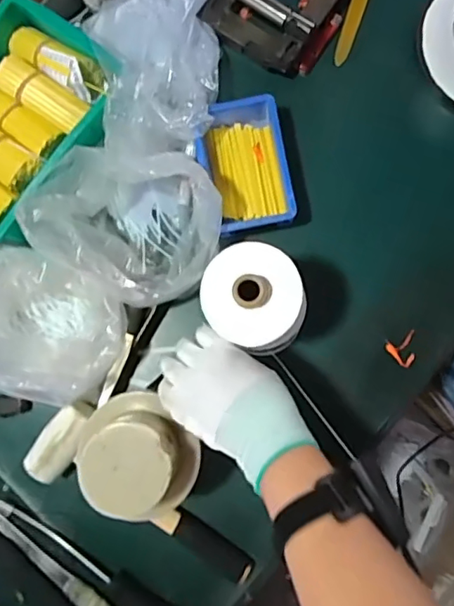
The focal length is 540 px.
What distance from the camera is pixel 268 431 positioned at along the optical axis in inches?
17.67

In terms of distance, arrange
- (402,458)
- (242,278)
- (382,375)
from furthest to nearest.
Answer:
(402,458), (382,375), (242,278)

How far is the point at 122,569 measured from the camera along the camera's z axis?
2.074 feet

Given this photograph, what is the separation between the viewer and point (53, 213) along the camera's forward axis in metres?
0.587

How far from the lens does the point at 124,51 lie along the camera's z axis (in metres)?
0.631

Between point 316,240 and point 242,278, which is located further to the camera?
point 316,240

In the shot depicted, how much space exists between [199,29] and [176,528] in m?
0.565

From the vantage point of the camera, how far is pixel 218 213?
1.890 ft

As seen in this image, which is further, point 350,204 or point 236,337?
point 350,204

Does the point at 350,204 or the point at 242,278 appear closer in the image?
the point at 242,278

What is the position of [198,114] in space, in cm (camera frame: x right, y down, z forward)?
(-3.0, -21.4, 58.3)

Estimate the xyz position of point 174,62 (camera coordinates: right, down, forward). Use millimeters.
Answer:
(-59, -285, 607)

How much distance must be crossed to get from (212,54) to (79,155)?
8.05 inches

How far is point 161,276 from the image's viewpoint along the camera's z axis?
0.618 m

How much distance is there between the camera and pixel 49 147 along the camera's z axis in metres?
0.635

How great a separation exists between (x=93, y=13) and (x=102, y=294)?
1.189 feet

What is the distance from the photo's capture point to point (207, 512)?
2.046ft

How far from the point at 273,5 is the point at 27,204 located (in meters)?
0.360

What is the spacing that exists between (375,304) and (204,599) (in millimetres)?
370

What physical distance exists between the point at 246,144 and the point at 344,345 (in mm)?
259

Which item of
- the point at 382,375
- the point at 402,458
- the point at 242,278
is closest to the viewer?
the point at 242,278

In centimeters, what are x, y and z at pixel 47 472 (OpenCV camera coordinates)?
(-18.4, 17.0, 60.7)

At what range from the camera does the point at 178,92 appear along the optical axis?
613 mm
